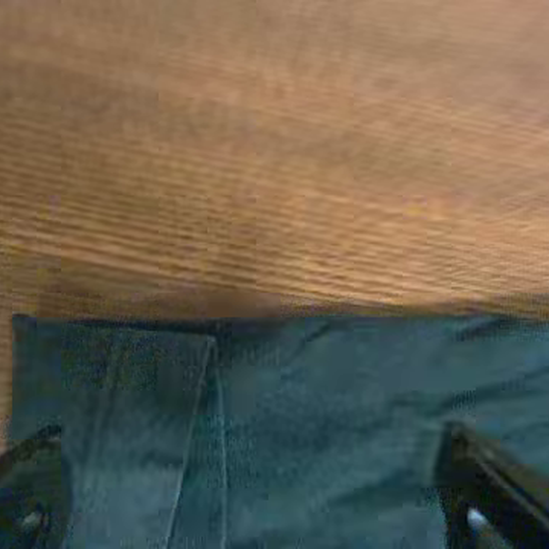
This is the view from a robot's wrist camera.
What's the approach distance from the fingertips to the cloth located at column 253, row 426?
Around 3.2 centimeters to go.

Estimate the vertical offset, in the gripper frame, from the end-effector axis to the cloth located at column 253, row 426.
You'd move 2.4 centimeters down.

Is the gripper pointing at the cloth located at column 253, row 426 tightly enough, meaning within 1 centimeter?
no

